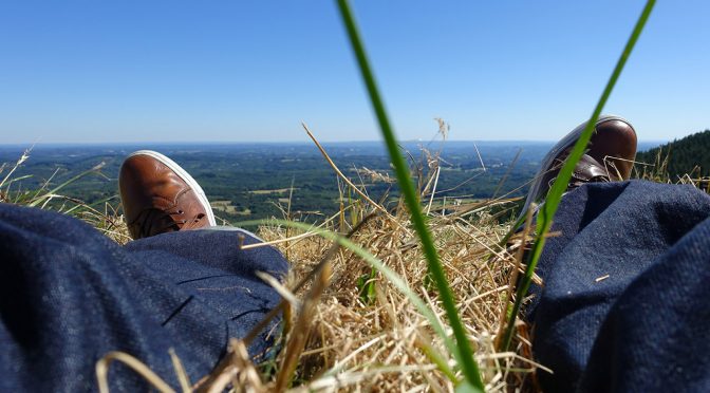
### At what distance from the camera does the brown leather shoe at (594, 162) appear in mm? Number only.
807

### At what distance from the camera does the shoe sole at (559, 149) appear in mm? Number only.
862

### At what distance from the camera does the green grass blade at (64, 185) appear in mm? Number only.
687

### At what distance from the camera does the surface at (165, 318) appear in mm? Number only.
411

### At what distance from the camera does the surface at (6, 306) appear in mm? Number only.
385

